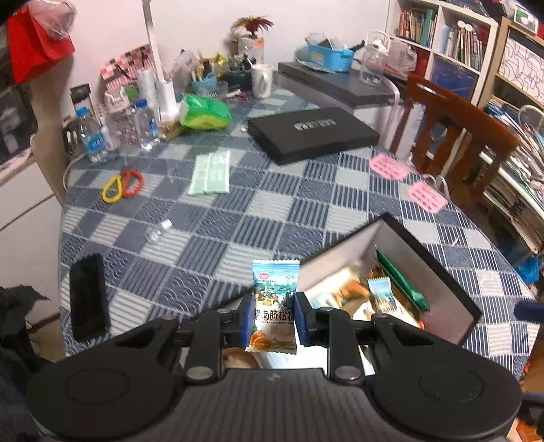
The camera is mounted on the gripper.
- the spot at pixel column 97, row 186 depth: 53 centimeters
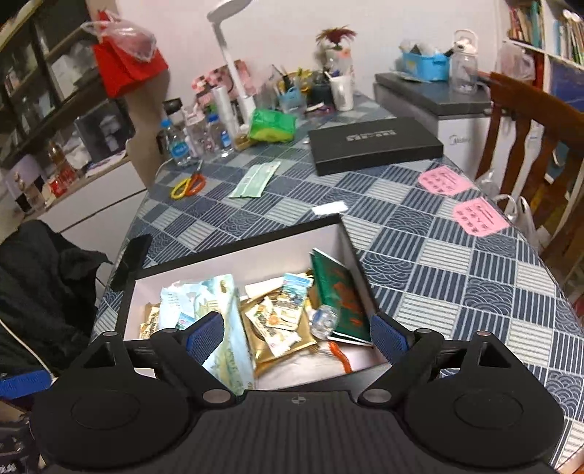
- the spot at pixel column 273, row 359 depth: 27 centimeters
